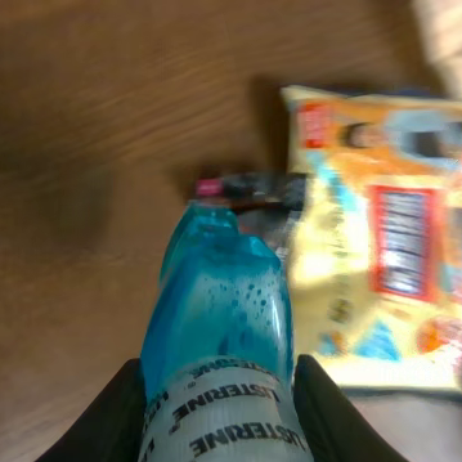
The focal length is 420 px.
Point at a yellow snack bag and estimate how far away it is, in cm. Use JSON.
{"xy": [376, 274], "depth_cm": 28.9}
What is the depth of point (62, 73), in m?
0.271
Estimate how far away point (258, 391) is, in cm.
7.9
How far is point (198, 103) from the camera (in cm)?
28.7
